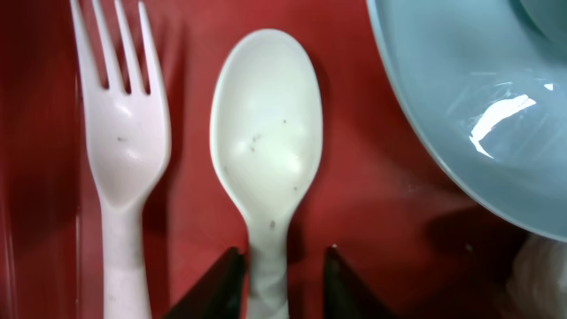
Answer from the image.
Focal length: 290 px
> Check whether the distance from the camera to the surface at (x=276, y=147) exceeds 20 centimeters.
No
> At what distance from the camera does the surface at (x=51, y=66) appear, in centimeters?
8.0 centimeters
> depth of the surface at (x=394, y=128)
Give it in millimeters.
95 millimeters
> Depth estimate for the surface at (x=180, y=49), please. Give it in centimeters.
8.5 centimeters
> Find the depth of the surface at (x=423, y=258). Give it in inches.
4.3 inches
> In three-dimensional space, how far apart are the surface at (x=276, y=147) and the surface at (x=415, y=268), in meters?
0.073 meters
